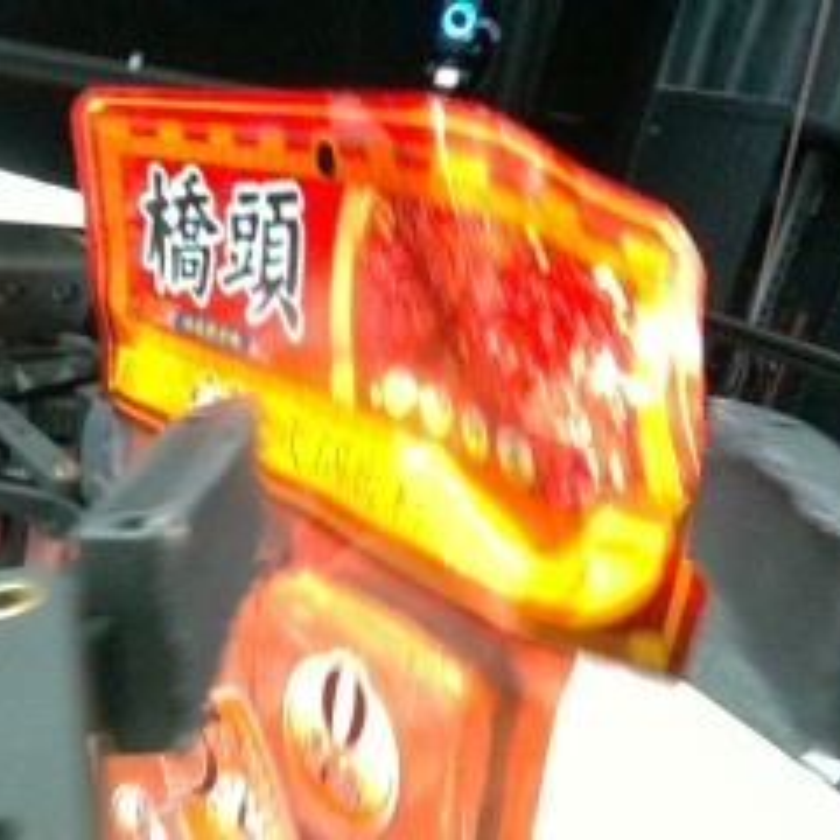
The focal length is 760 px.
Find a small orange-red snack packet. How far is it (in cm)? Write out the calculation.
Position in the image: (369, 264)
Endpoints: (306, 511), (520, 130)
Apparent size = √((520 − 306)² + (511 − 130)²) = 437 px
Actual size ≈ 9.5 cm
Depth = focal length × actual size ÷ apparent size = 760 × 9.5 ÷ 437 = 16.5 cm
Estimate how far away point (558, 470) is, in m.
0.15
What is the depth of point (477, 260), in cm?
14.9
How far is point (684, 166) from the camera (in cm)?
159.5
